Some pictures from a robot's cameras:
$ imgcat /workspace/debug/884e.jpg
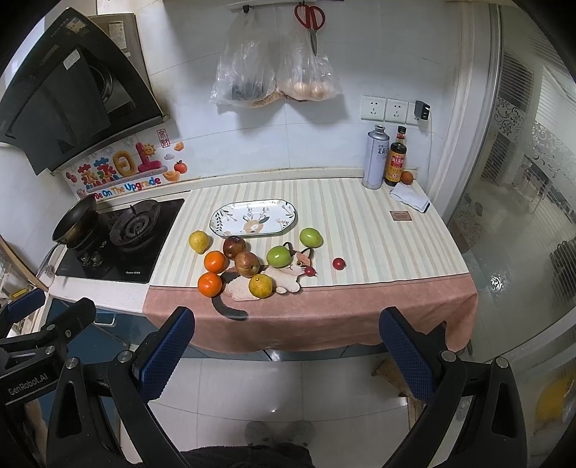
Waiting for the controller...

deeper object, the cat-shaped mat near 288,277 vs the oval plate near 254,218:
The oval plate.
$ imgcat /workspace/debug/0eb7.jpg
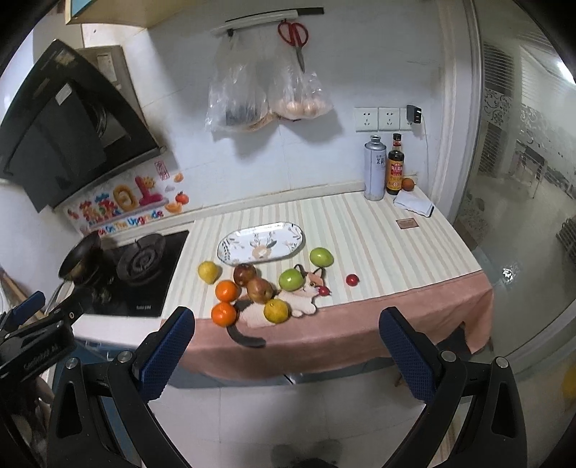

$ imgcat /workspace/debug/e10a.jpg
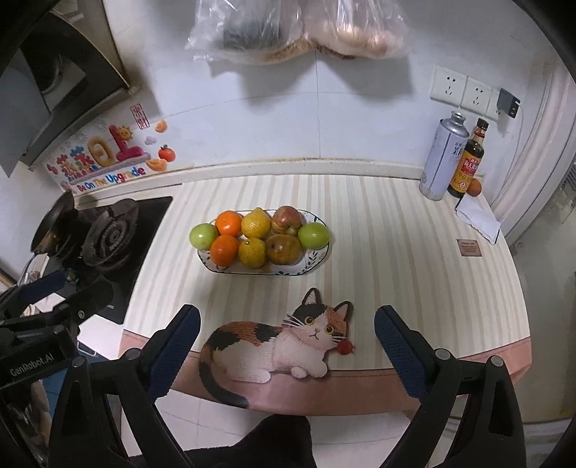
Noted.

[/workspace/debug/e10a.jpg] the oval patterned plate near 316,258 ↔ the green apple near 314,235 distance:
1.8 inches.
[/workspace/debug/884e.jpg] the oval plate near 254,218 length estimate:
11.4 inches.
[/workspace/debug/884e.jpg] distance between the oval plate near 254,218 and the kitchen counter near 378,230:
16.0 inches.
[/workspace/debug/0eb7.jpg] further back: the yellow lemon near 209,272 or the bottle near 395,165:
The bottle.
